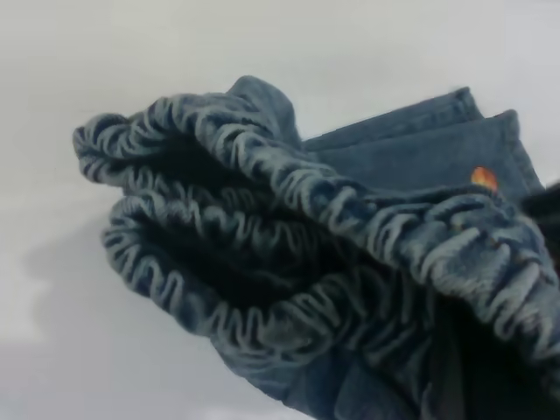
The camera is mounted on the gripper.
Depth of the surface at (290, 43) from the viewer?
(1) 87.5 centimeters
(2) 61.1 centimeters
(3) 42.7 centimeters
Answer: (3) 42.7 centimeters
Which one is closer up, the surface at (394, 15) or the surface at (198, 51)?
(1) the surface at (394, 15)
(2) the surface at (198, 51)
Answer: (2) the surface at (198, 51)
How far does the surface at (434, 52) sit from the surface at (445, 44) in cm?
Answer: 2.1 centimeters
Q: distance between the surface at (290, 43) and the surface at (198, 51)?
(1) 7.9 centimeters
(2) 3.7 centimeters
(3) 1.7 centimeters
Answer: (1) 7.9 centimeters
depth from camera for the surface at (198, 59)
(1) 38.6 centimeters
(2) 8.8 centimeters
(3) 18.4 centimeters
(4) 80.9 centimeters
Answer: (1) 38.6 centimeters
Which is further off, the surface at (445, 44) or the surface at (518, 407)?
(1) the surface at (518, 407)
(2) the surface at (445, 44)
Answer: (2) the surface at (445, 44)
